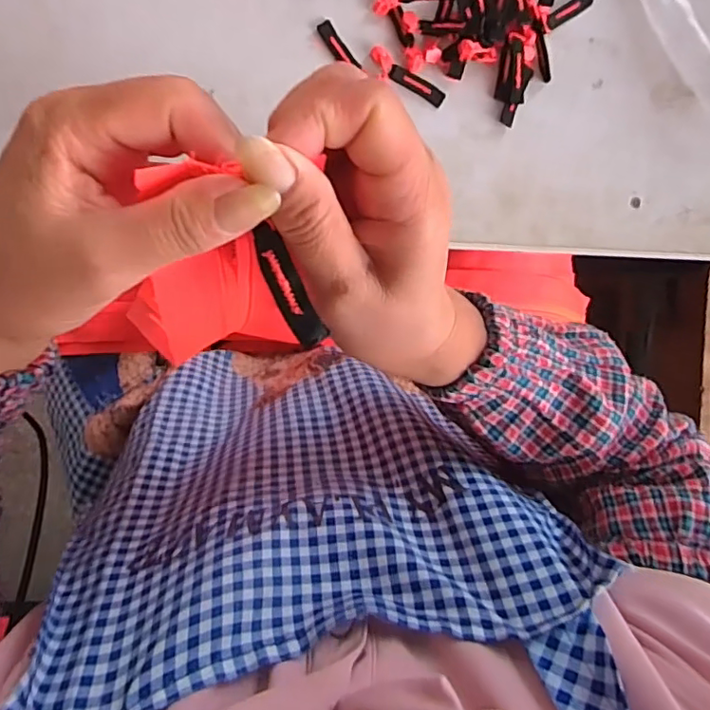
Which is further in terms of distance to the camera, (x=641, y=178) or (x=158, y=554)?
(x=641, y=178)

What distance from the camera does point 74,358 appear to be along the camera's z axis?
47.9 cm

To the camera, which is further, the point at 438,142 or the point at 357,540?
the point at 438,142

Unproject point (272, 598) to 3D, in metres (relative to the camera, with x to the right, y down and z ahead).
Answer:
(-0.037, 0.109, 0.247)

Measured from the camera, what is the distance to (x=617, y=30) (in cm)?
43.5

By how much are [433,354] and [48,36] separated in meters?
0.392

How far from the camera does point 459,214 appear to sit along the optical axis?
1.476 feet

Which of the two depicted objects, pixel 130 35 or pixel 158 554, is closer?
pixel 158 554

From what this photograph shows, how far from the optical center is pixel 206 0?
16.39 inches

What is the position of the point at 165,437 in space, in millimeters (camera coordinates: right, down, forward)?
(-130, 56, 378)

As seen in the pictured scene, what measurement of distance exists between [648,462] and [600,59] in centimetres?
32.7

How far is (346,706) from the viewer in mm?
197

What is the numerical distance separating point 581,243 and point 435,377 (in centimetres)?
27.5

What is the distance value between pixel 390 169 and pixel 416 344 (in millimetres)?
80

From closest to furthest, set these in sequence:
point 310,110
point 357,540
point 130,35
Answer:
point 310,110
point 357,540
point 130,35

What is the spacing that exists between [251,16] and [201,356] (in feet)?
0.881

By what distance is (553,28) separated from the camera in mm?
429

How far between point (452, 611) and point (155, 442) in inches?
8.90

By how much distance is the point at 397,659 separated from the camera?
226 mm

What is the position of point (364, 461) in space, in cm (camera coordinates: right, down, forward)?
(0.6, 6.4, 33.2)

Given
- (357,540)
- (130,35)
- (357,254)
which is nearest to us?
(357,254)

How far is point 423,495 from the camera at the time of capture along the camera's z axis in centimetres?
29.9

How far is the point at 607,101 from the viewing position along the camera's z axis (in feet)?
1.456
